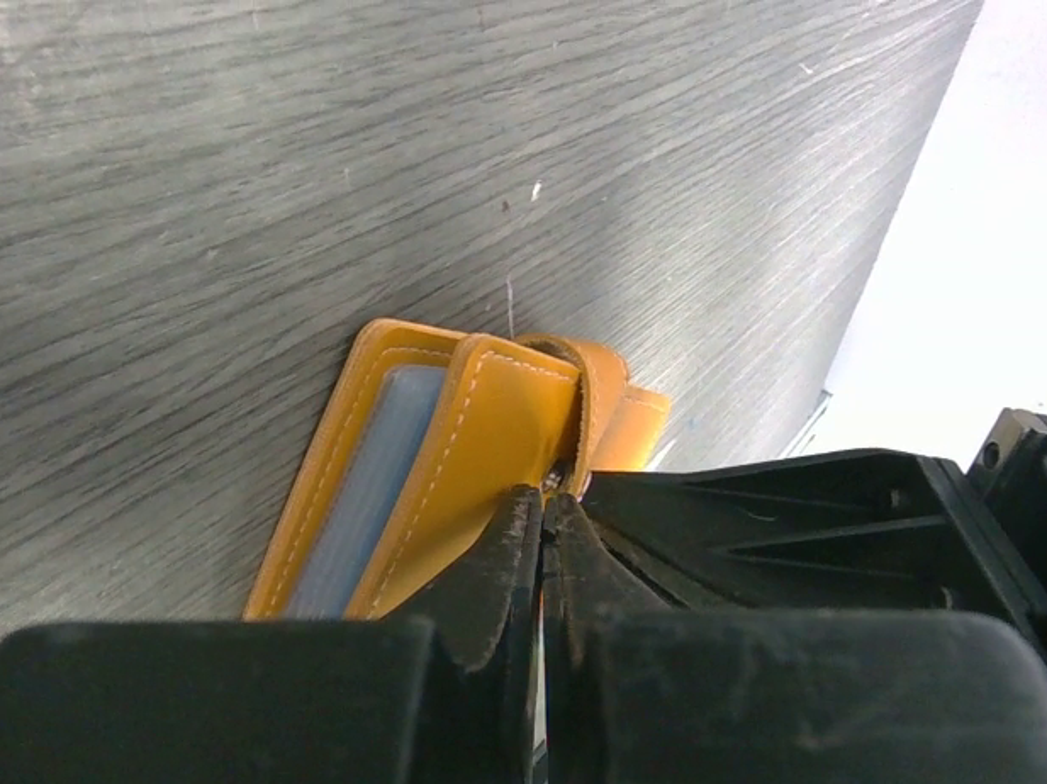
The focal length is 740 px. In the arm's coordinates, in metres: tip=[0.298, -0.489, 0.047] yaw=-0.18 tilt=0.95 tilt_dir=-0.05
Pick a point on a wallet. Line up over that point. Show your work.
Wallet: at (467, 414)
Where the gripper would land: (448, 449)
Error right in the picture ≈ -0.013 m (measured in the arm's xy plane; from this camera angle, the point appears right of the landing spot)
Error up in the picture ≈ 0.034 m
Picture right, in the arm's axes = (cos(yaw), sin(yaw)) = (cos(-0.18), sin(-0.18)) = (0.984, -0.179)
Picture up, in the arm's axes = (-sin(yaw), cos(yaw)) = (0.179, 0.984)
Move = error right × picture right + error up × picture up = -0.013 × (0.984, -0.179) + 0.034 × (0.179, 0.984) = (-0.007, 0.036) m
New position = tip + move = (0.298, -0.489) + (-0.007, 0.036) = (0.291, -0.453) m
Distance to move = √((-0.007)² + 0.036²) = 0.037 m
Lined up before moving (within 0.02 m)? 0.037 ≥ 0.02, so no
